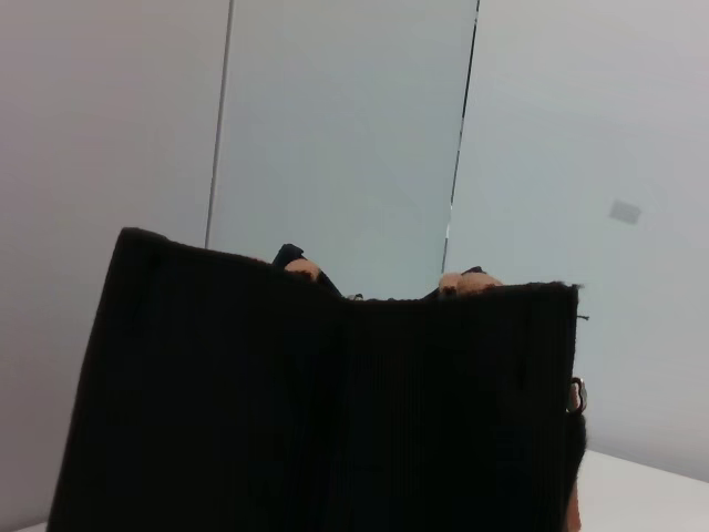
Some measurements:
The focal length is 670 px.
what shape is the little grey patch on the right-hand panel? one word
rectangular
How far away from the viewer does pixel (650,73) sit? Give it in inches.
29.4 inches
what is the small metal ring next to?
the right edge of the black item
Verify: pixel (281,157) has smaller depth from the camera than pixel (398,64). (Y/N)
Y
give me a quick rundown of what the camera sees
A large, very dark fabric-like item fills the lower middle of the view, with a couple of tan bits showing along its top edge and a small metal ring at its right side. Behind it are pale grey panels with thin seams between them. A white surface shows at the bottom right.
